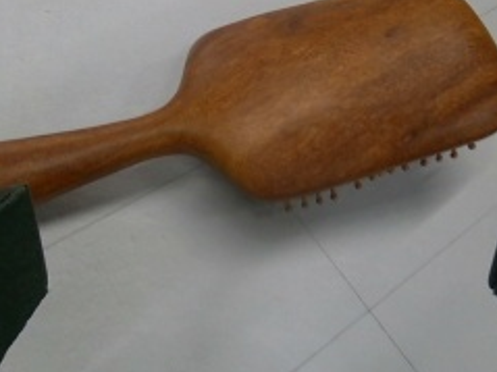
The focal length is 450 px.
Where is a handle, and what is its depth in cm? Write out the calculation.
Location: (57, 163)
Edge pixels: (35, 138), (47, 199)
Size in pixels = sqrt((47 - 35)^2 + (199 - 138)^2) = 62 px
Actual size: about 2.3 cm
Distance = focal length * actual size / size in pixels = 450 * 2.3 / 62 = 16.7 cm
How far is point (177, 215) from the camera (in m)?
0.188
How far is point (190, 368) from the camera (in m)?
0.168
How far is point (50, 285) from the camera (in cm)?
16.9
